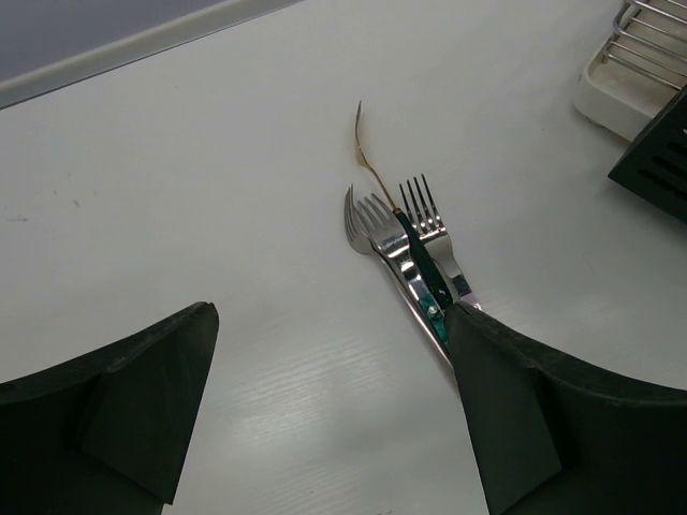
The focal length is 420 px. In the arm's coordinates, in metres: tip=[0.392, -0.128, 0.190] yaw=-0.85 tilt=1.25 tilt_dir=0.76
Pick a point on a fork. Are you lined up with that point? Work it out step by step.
Fork: at (425, 219)
Spot straight below the gripper: (365, 367)
Error right in the image ≈ 0.051 m
Error up in the image ≈ 0.115 m
Image right, in the arm's axes = (cos(yaw), sin(yaw)) = (cos(-0.85), sin(-0.85)) = (0.660, -0.751)
Image up, in the arm's axes = (-sin(yaw), cos(yaw)) = (0.751, 0.660)
Move = error right · image right + error up · image up = 0.051 · (0.660, -0.751) + 0.115 · (0.751, 0.660) = (0.120, 0.038) m
Goal = tip + move = (0.392, -0.128) + (0.120, 0.038) = (0.512, -0.090) m
Length of the move = √(0.120² + 0.038²) = 0.126 m
Lined up (within 0.02 m)? 0.126 ≥ 0.02, so no
